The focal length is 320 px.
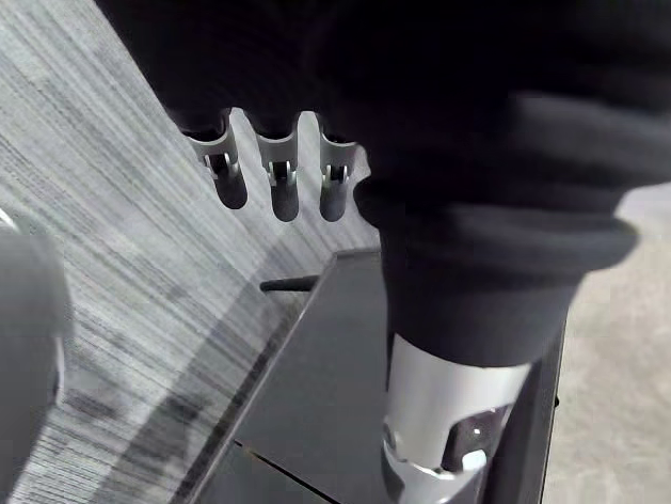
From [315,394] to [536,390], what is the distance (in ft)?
0.825

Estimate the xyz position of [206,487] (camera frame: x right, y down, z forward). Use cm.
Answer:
(-16.2, 29.5, 40.2)

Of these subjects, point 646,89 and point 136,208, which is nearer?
point 646,89

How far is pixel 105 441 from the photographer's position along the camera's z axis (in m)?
0.575

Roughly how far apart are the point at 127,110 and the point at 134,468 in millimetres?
664

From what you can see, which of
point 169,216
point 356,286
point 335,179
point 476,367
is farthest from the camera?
point 169,216

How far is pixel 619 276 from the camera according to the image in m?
0.438

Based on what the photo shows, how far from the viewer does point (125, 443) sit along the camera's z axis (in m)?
0.598

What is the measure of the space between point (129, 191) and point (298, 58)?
667 millimetres

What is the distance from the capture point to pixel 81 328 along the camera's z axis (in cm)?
55.6

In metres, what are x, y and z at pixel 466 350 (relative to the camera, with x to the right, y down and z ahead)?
(0.026, 0.020, 0.063)

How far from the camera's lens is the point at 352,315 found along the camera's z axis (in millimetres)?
477

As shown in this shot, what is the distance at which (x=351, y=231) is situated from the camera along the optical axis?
3.417ft

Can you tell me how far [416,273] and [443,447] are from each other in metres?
0.046

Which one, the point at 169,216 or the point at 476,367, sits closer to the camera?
the point at 476,367

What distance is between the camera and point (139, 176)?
24.51 inches

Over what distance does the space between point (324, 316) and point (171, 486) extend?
1.673 feet

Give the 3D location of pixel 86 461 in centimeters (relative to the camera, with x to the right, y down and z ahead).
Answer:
(-42.7, 36.1, 55.5)

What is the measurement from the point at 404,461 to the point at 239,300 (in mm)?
729

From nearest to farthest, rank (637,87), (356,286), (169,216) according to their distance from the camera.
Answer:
(637,87)
(356,286)
(169,216)

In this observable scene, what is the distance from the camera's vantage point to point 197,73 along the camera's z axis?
2.87 inches

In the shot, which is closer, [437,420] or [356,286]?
[437,420]

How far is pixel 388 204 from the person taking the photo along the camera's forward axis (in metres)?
0.062
